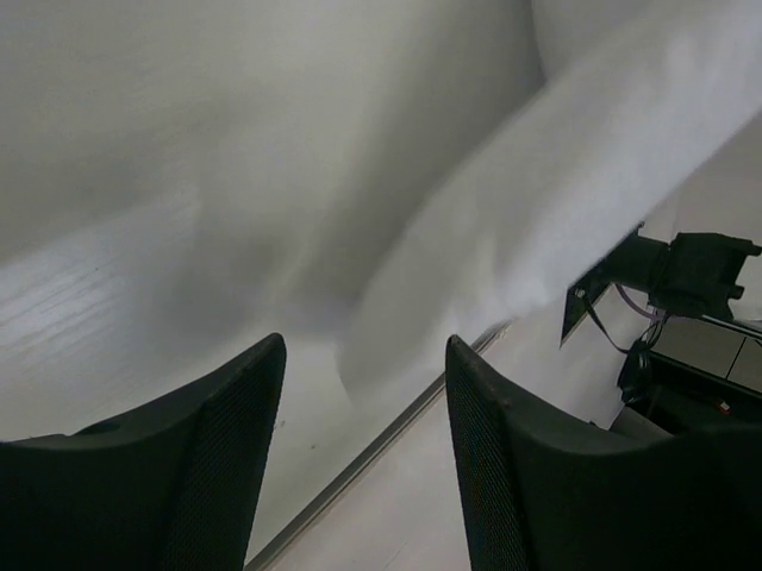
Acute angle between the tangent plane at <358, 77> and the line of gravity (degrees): 90
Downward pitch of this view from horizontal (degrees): 40
